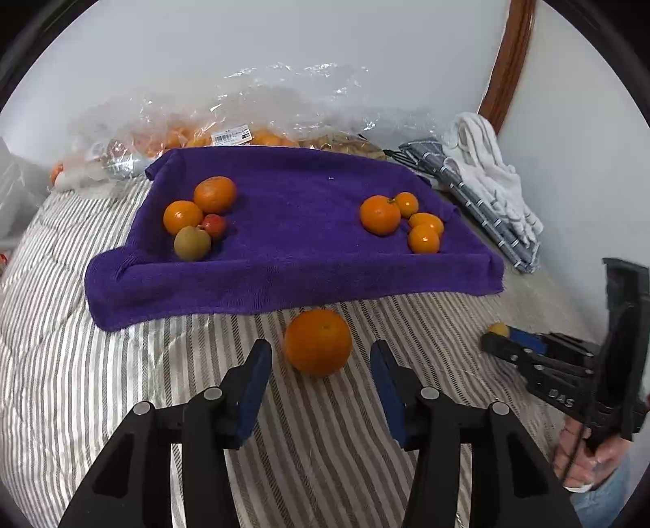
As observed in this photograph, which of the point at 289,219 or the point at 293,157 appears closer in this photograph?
the point at 289,219

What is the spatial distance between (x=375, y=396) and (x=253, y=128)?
1.217 feet

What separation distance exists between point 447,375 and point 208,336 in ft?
0.561

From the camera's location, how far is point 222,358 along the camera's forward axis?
13.7 cm

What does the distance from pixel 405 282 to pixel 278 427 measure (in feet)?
0.477

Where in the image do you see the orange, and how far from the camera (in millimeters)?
[318, 341], 129 millimeters

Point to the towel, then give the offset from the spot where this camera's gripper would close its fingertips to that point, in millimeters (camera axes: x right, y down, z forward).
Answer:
(293, 264), offset (-17, -46, 20)

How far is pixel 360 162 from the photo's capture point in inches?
12.61

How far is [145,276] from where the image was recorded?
4.62 inches

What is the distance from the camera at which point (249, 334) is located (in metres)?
0.153

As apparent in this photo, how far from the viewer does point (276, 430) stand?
0.116 m

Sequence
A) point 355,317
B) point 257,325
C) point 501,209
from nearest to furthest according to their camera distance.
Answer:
point 257,325 < point 355,317 < point 501,209

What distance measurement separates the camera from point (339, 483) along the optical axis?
0.100 meters

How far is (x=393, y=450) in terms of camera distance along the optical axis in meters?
0.118

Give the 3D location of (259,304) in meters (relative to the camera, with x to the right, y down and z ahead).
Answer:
(-0.040, 0.015, 0.159)

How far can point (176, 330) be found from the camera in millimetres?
140

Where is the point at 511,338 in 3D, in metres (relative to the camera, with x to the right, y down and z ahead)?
(0.175, 0.052, 0.176)

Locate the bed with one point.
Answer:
[81, 365]

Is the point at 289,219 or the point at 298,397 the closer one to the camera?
the point at 298,397

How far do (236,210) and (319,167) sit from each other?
0.465 feet
